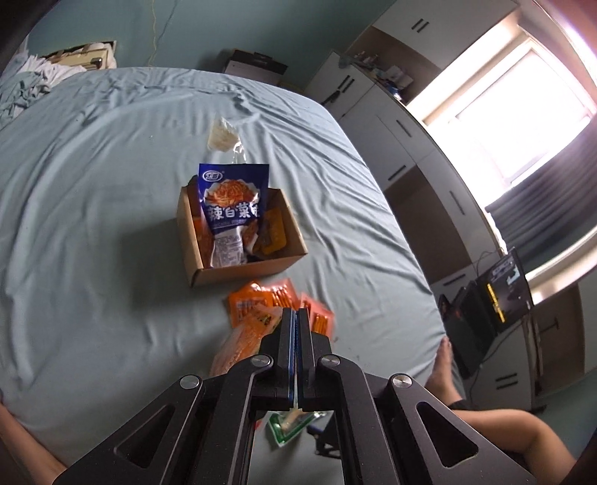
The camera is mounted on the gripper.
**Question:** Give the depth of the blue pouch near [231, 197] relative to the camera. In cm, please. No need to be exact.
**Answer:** 31 centimetres

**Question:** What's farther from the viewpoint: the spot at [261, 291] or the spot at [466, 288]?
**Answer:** the spot at [466, 288]

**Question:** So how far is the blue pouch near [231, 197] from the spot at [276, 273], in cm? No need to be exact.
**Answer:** 15 centimetres

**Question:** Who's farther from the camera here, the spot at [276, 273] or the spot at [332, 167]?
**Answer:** the spot at [332, 167]

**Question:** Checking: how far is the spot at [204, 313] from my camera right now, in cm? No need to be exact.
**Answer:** 30 centimetres

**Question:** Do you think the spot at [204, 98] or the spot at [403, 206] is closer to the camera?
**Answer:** the spot at [204, 98]

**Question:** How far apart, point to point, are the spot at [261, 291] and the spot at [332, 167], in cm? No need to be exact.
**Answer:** 47 centimetres

